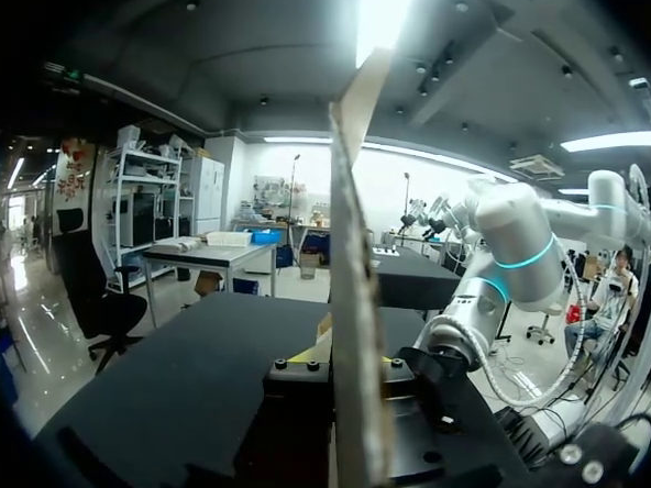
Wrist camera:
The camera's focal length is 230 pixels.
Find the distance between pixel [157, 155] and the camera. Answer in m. I'd estimate 2.283m.
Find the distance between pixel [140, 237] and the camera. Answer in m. I'd estimate 2.124m.
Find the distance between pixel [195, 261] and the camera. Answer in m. I'd estimate 1.244m.
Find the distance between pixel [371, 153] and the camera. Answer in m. I'd estimate 4.536m.
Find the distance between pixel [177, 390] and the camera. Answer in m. I'd estimate 0.265m.
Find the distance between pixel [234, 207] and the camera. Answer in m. I'd estimate 4.456m.
